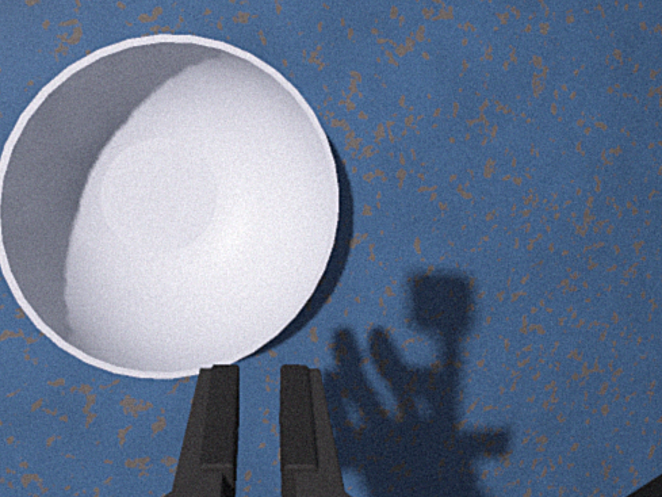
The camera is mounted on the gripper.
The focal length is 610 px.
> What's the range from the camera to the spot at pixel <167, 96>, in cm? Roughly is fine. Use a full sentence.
The spot at pixel <167, 96> appears at a camera distance of 29 cm.
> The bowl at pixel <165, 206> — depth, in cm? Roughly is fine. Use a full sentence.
From the lens, the bowl at pixel <165, 206> is about 31 cm away.
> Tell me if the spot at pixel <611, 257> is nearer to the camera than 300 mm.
No.
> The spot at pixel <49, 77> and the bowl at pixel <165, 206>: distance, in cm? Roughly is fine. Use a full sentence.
The straight-line distance between the spot at pixel <49, 77> and the bowl at pixel <165, 206> is 9 cm.
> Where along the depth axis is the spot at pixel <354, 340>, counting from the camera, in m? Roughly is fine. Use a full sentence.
Along the camera's viewing axis, the spot at pixel <354, 340> is 0.39 m out.
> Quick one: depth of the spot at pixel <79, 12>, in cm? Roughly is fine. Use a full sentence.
From where the picture was taken, the spot at pixel <79, 12> is about 28 cm away.
